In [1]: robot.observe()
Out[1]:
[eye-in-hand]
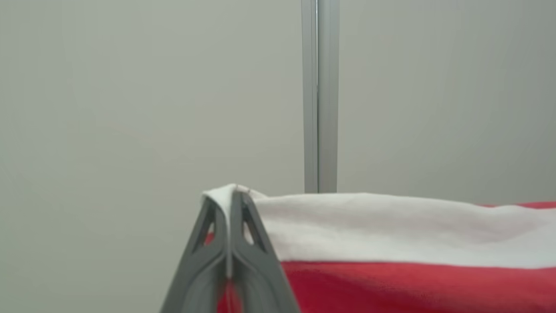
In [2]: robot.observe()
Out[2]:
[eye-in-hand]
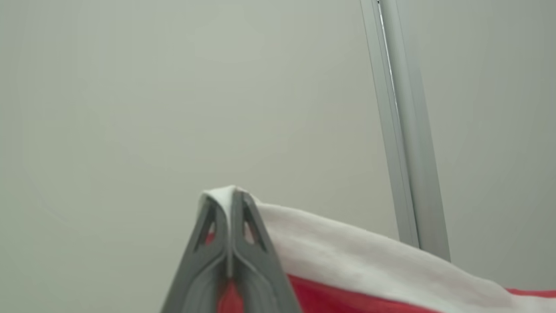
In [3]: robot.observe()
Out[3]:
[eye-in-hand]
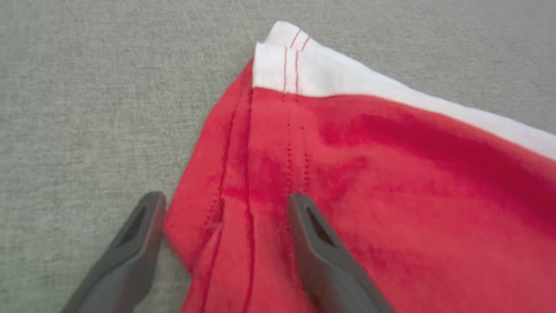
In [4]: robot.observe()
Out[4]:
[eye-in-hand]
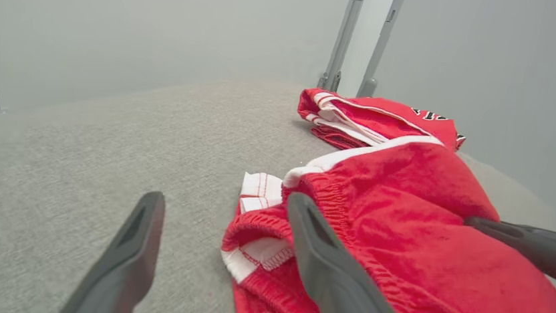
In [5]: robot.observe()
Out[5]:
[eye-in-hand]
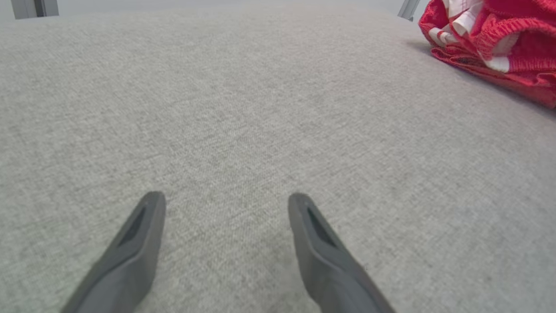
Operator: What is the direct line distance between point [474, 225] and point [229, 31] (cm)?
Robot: 20.3 cm
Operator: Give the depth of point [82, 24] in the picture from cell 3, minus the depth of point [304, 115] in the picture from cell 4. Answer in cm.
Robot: -23.3 cm
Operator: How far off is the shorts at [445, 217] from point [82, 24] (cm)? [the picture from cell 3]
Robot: 16.9 cm
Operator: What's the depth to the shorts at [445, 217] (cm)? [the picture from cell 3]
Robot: 11.9 cm
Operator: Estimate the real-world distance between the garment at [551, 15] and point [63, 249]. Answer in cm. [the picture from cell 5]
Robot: 34.6 cm
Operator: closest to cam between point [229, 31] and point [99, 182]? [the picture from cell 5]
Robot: point [99, 182]
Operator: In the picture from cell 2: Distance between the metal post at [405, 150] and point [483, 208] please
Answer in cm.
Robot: 13.9 cm
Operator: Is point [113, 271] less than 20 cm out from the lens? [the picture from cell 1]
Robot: no
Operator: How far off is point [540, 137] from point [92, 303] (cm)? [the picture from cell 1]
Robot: 94.4 cm
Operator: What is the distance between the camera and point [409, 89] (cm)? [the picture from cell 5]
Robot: 23.9 cm
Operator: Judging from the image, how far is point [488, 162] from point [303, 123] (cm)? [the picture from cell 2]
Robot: 28.1 cm
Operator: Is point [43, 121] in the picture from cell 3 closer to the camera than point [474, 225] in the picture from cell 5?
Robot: yes
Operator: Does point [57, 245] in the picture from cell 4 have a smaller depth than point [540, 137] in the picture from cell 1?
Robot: yes
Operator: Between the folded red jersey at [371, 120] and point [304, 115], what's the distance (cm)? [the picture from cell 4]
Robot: 7.6 cm
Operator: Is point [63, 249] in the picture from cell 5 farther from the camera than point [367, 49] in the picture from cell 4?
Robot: no
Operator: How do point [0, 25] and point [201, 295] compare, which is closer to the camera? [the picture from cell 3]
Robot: point [201, 295]
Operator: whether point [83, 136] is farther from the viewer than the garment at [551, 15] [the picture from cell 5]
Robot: no
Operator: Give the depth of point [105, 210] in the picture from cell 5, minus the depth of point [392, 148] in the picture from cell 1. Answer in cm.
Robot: -58.0 cm
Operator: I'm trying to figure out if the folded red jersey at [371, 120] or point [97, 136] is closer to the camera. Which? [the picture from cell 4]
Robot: point [97, 136]
